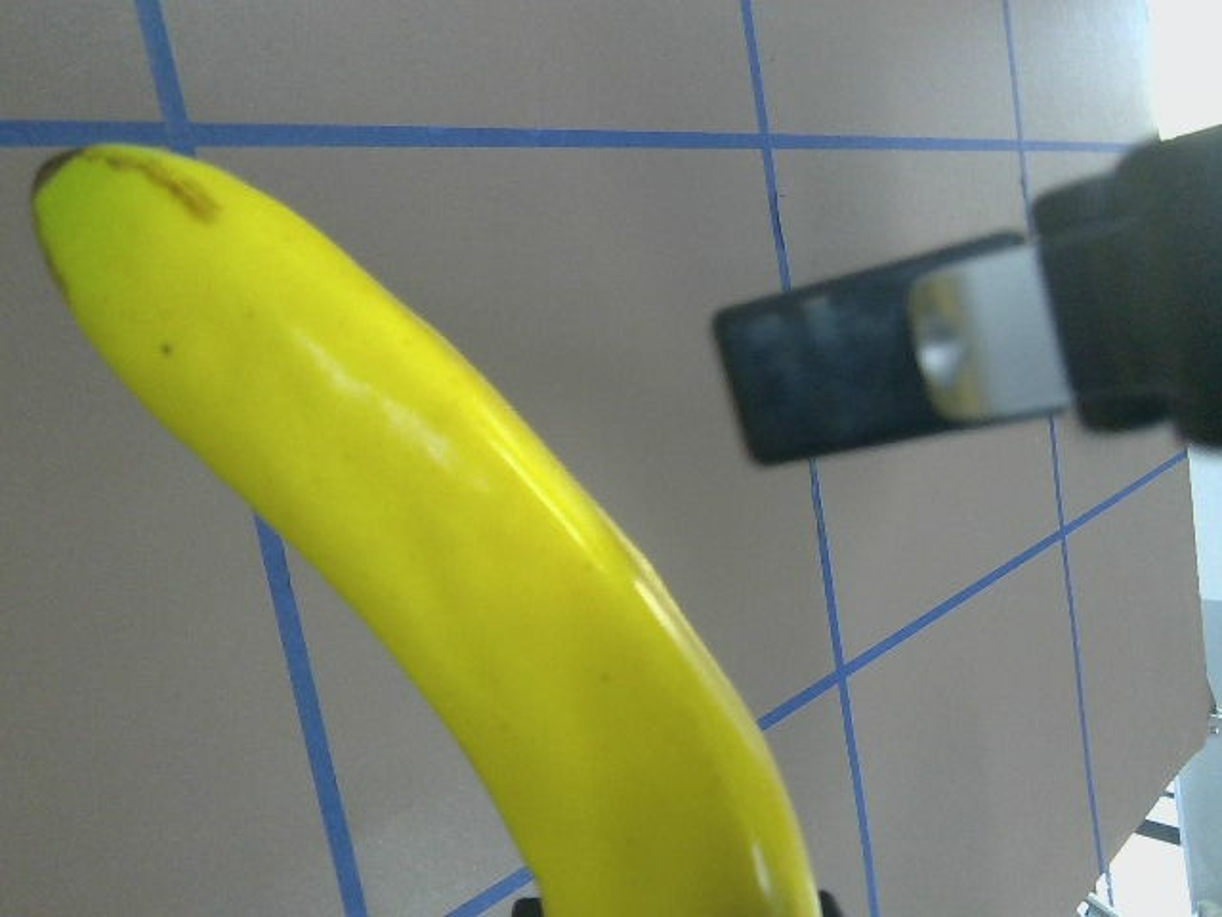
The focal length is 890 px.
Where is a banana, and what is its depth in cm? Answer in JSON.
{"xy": [625, 765], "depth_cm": 11.5}
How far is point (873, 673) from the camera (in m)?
0.709
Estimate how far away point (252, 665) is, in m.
0.396
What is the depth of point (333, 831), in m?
0.419
